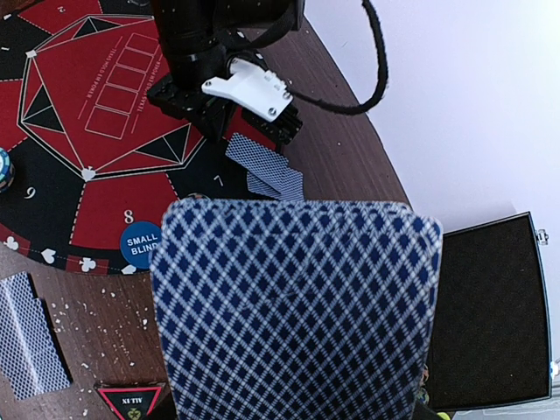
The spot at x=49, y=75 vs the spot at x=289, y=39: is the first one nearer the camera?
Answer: yes
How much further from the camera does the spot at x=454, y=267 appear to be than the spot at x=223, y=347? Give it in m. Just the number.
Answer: 0.364
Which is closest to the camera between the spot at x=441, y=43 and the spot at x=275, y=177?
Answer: spot at x=275, y=177
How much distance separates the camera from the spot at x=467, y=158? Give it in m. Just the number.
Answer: 0.468
